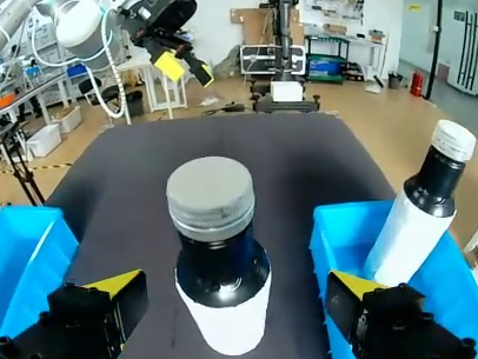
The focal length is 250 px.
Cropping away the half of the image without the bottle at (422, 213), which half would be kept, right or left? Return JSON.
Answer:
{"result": "right"}
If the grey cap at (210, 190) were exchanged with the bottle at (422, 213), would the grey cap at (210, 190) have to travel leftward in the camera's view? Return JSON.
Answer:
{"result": "no"}
